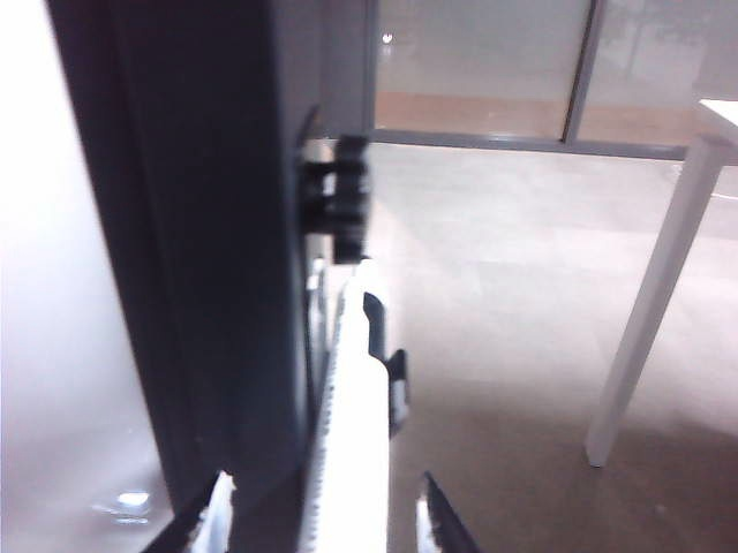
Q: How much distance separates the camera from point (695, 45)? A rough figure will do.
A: 8 feet
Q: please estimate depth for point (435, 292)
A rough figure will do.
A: 6 feet
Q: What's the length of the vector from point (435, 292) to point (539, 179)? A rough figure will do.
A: 4 feet
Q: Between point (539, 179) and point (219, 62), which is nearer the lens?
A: Point (219, 62)
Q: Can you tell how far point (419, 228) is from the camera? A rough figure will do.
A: 7 feet
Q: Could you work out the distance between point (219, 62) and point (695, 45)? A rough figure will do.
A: 9 feet
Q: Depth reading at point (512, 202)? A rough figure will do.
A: 8 feet
